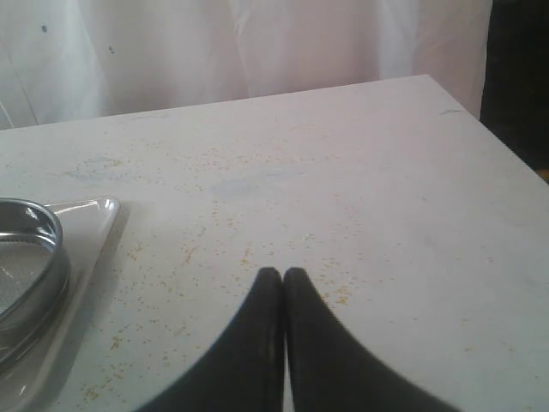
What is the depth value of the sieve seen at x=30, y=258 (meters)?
0.399 metres

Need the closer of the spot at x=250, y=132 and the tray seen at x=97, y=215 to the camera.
the tray seen at x=97, y=215

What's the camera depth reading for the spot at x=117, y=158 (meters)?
0.570 metres

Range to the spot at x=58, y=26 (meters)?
0.688 metres

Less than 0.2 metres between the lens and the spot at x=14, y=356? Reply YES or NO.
NO

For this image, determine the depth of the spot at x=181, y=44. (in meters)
0.714 metres

